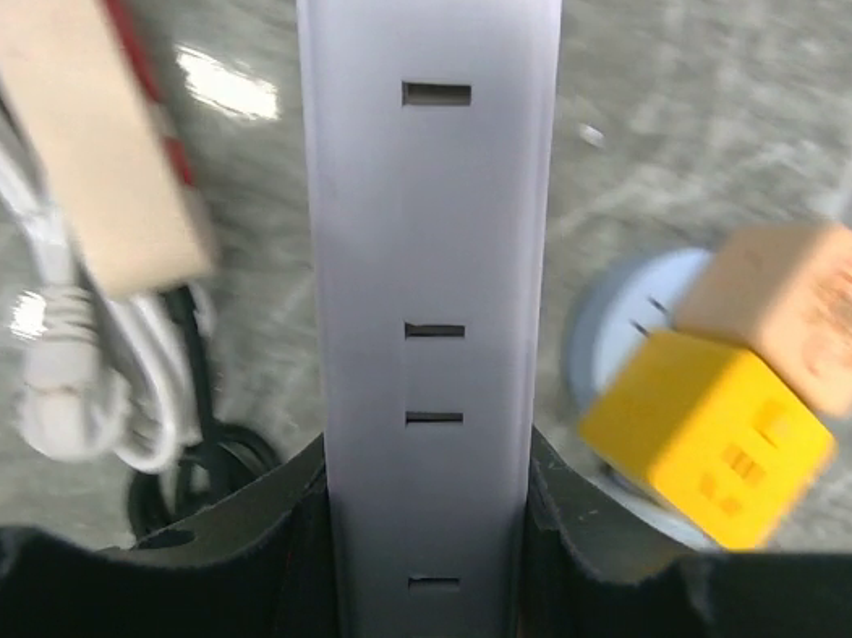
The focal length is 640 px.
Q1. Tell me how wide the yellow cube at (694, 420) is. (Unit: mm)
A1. 81 millimetres

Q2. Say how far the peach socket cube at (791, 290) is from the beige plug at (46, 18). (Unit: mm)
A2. 234 millimetres

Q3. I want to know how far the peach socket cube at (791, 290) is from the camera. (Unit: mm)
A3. 221 millimetres

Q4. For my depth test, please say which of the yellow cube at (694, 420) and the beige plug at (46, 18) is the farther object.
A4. The yellow cube

